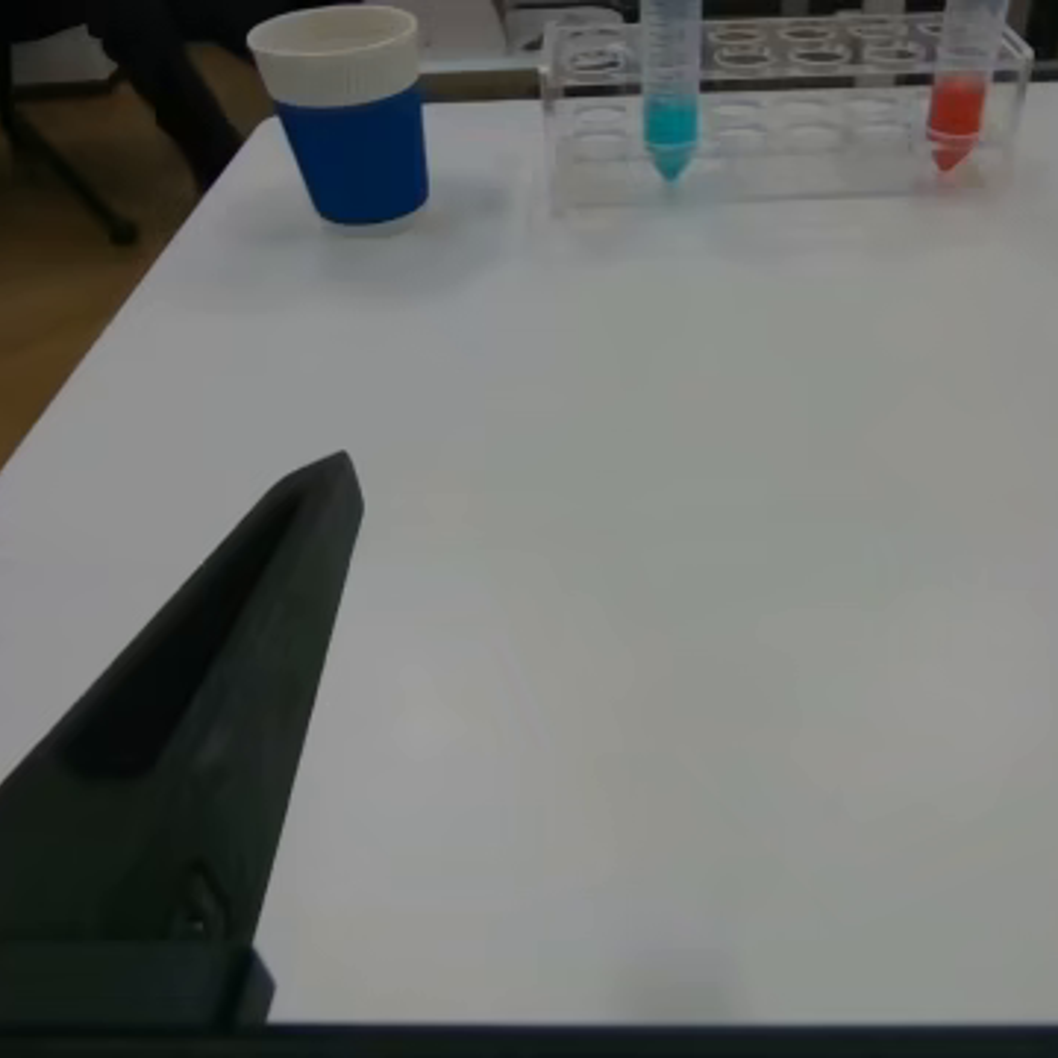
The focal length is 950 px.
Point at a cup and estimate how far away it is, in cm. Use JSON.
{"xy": [336, 54], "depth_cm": 41.7}
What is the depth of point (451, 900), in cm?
23.7
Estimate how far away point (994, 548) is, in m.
0.320
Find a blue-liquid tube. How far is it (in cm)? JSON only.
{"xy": [677, 45], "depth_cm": 45.0}
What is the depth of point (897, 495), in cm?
34.0
